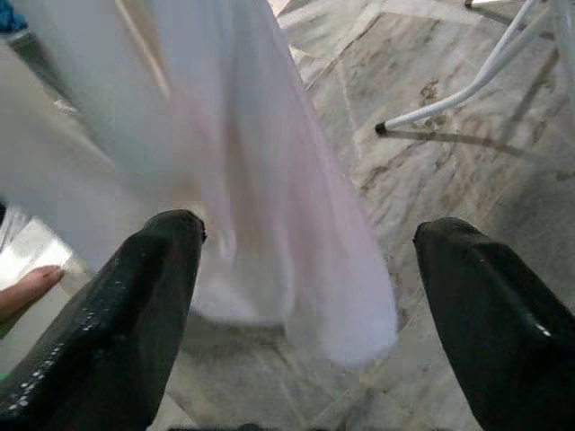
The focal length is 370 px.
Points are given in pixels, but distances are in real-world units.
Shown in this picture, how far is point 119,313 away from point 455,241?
0.221 feet

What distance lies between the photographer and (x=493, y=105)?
33.37 inches

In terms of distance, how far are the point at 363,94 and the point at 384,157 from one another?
215 mm

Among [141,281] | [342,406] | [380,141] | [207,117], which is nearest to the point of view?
[141,281]

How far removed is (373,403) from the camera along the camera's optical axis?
669mm

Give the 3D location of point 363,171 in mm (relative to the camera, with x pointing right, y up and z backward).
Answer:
(184, 101, -879)

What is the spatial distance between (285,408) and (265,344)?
12.8cm

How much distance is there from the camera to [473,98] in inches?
34.34

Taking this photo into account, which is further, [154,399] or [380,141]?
[380,141]

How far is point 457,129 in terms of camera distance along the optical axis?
2.787 feet

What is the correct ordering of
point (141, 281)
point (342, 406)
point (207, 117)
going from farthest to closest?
point (342, 406) → point (207, 117) → point (141, 281)

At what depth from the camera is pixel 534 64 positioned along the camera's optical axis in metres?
0.862

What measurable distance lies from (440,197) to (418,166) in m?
0.094

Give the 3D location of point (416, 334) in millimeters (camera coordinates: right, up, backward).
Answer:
(246, -230, -694)

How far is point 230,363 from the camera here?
787mm

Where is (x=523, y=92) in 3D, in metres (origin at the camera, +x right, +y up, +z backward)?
(0.546, 0.280, -0.839)

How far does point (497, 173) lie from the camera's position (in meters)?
0.778

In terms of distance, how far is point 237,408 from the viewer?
74.6 centimetres

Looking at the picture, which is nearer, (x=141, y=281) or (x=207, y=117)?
(x=141, y=281)

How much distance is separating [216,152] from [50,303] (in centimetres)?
114.9

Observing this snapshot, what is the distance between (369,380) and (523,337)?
0.701 meters

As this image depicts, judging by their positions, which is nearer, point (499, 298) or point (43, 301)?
point (499, 298)

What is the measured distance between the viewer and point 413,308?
71.7 centimetres
